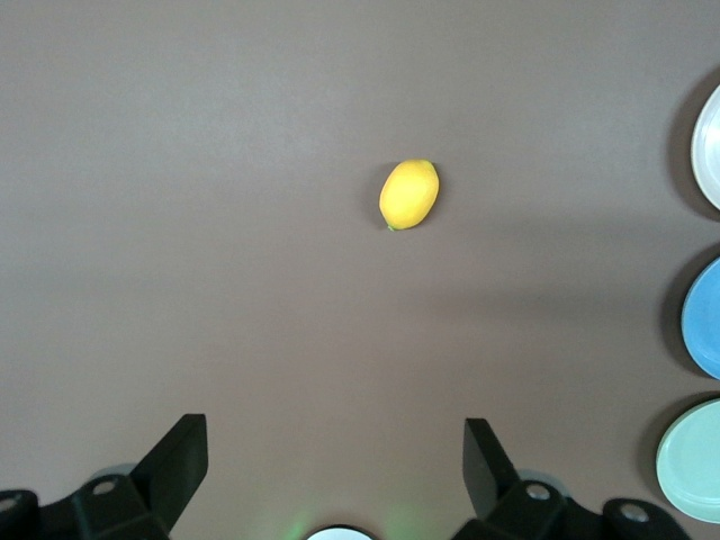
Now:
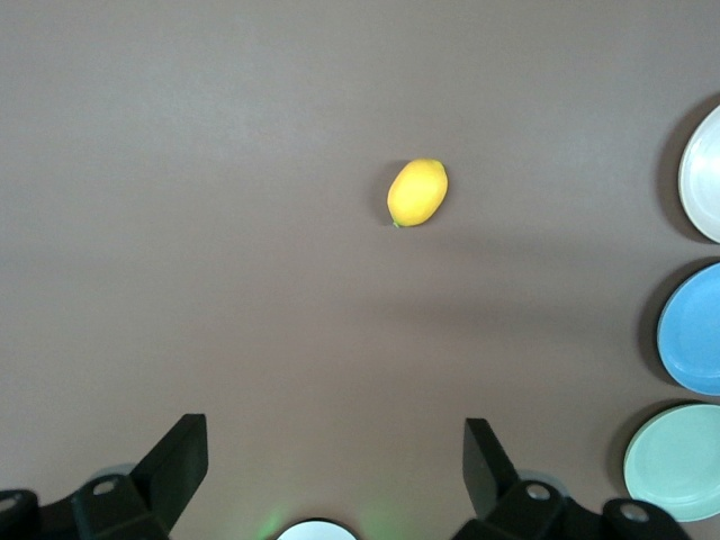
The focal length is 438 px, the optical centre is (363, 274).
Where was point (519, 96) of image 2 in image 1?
[508, 85]
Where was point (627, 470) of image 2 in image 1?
[660, 469]
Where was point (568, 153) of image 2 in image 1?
[567, 139]
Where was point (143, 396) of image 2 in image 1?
[163, 410]
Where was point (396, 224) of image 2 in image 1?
[391, 228]
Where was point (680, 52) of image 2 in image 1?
[683, 19]
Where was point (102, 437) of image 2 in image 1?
[129, 450]
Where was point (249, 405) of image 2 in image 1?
[263, 415]
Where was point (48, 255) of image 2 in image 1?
[66, 282]
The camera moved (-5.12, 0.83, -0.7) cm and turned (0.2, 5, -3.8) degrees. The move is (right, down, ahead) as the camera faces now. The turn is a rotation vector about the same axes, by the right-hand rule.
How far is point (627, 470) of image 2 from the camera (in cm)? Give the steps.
In image 1: (660, 469)
Lens distortion: small
Without the rotation = (660, 469) rotated by (-0.2, -5, 3.8) degrees = (595, 478)
Shift in x = 595 − 627 = -32 px
Pixels from centre = 595 − 363 = 232 px
Depth = (focal length × move right − pixels from centre × move ahead) ÷ shift = (438 × (-5.12) − 232 × (-0.7)) ÷ (-32) = (-2242.56 − (-162.4)) ÷ (-32) = -2080.16 ÷ (-32) = 65.0 cm
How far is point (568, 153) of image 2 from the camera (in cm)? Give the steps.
In image 1: (567, 139)
Lens distortion: small
Without the rotation = (567, 139) rotated by (-0.2, -5, 3.8) degrees = (530, 158)
Shift in x = 530 − 568 = -38 px
Pixels from centre = 530 − 363 = 167 px
Depth = (focal length × move right − pixels from centre × move ahead) ÷ shift = (438 × (-5.12) − 167 × (-0.7)) ÷ (-38) = (-2242.56 − (-116.9)) ÷ (-38) = -2125.66 ÷ (-38) = 55.9 cm
